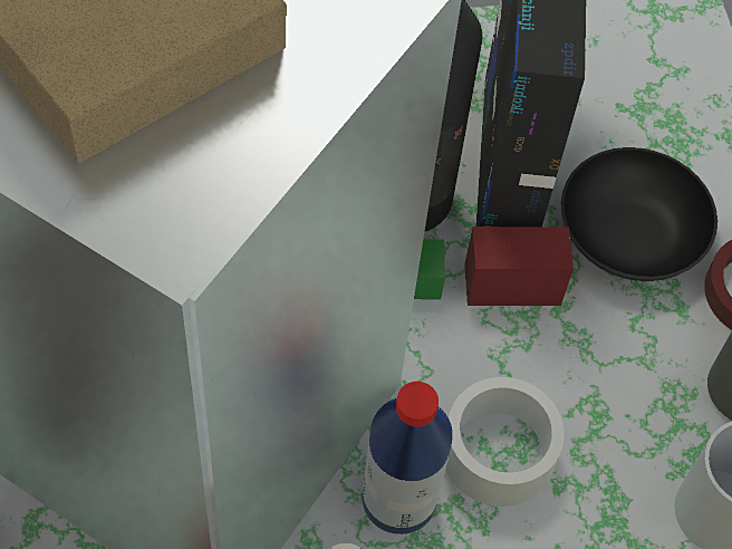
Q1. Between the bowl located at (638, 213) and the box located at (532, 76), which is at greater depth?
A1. bowl

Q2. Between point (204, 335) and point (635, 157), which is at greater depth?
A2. point (635, 157)

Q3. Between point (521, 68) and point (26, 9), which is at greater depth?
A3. point (521, 68)

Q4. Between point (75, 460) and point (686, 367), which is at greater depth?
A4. point (686, 367)

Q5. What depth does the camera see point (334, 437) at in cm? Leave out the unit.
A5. 112.7

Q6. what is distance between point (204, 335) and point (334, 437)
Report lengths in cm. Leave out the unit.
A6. 40.9

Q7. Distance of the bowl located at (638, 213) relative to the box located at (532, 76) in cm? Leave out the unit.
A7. 29.0

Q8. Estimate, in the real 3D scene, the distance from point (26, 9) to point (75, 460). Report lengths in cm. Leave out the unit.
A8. 39.0

